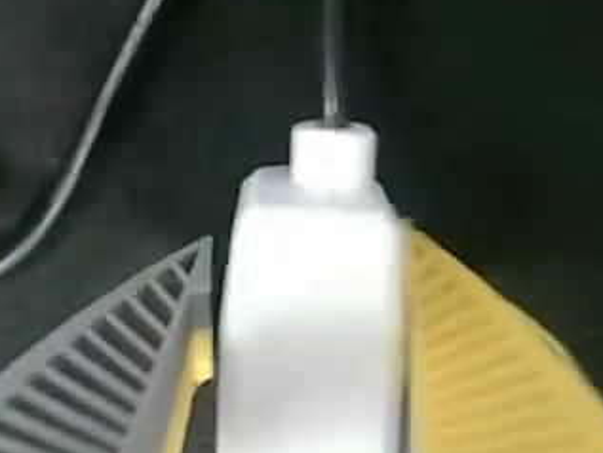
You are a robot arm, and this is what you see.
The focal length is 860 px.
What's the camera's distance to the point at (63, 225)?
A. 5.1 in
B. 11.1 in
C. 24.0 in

A

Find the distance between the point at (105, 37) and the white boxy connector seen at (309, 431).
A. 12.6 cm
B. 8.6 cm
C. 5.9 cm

C

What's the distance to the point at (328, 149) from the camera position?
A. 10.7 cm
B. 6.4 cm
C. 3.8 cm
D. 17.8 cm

A

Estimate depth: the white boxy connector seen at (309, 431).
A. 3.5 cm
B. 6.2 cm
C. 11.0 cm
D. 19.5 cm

C

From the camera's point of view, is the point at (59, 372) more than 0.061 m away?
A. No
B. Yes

B

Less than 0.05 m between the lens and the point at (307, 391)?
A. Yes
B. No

B

